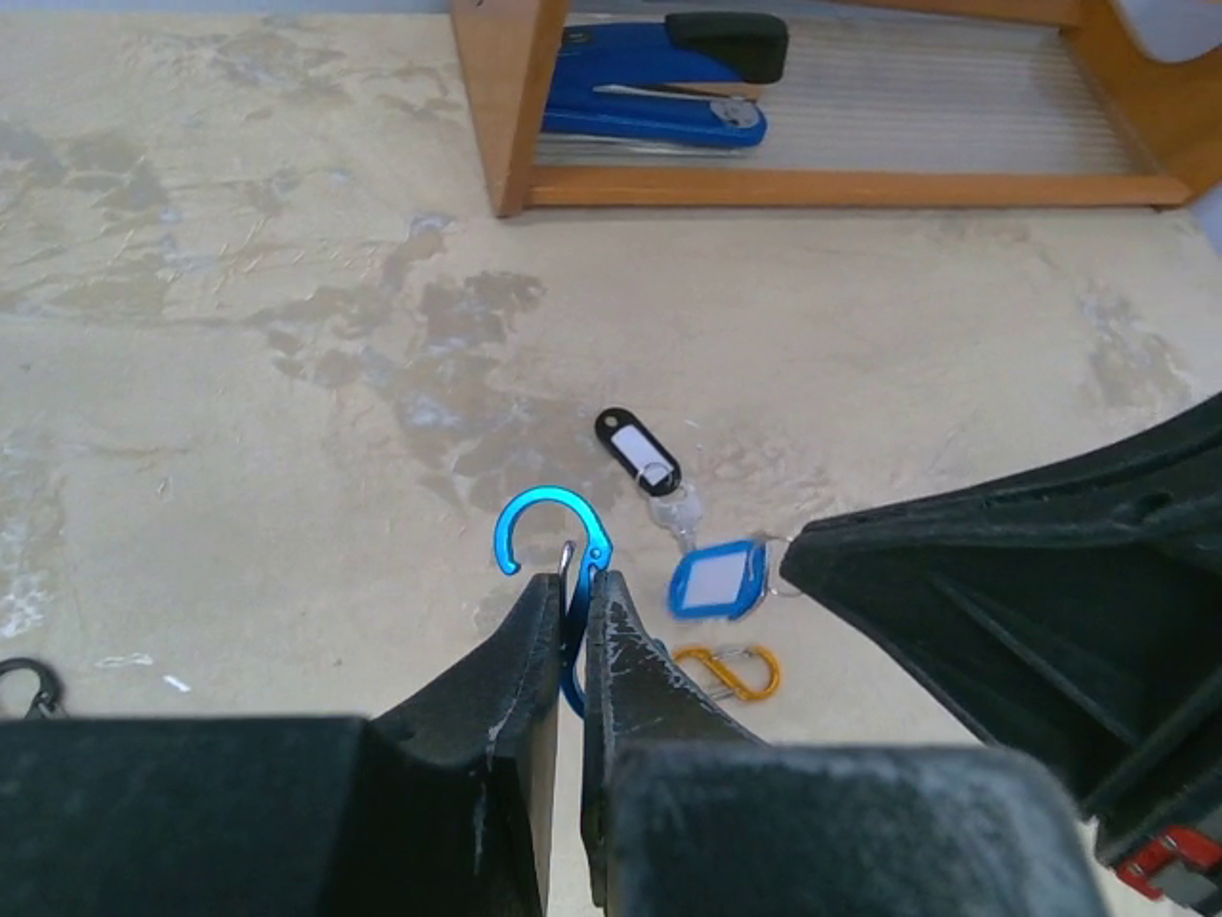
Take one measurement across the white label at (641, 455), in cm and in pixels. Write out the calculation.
True size ~ 3.0 cm
Opposite edges: (618, 432), (664, 478)
Size in the image = sqrt((664 - 618)**2 + (478 - 432)**2) = 65 px
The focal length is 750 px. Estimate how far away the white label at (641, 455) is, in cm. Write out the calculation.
Distance from the camera = focal length * true size / size in the image = 750 * 3.0 / 65 = 34.6 cm
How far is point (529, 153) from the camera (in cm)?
32.2
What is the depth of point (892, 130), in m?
0.481
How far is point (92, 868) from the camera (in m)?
0.029
